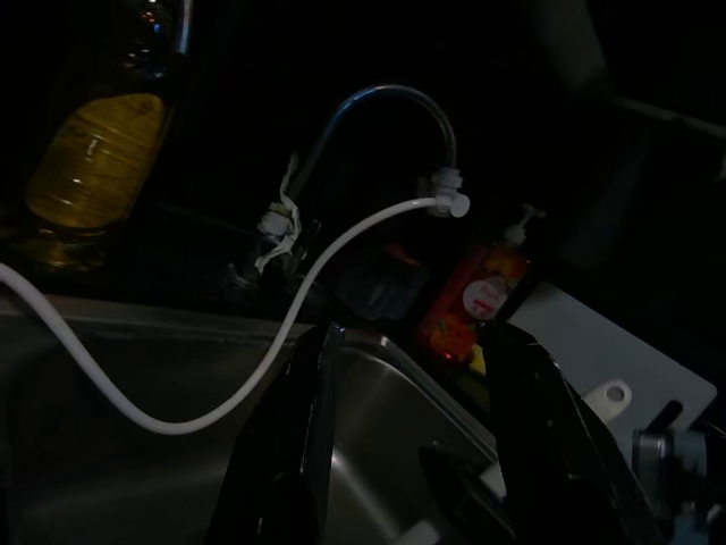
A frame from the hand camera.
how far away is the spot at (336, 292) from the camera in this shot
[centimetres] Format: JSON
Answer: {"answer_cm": 71.5}
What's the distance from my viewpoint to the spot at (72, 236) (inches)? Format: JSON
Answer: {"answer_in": 15.4}
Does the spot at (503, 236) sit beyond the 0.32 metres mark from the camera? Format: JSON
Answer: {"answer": true}
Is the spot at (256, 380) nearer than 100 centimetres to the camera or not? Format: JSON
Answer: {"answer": true}
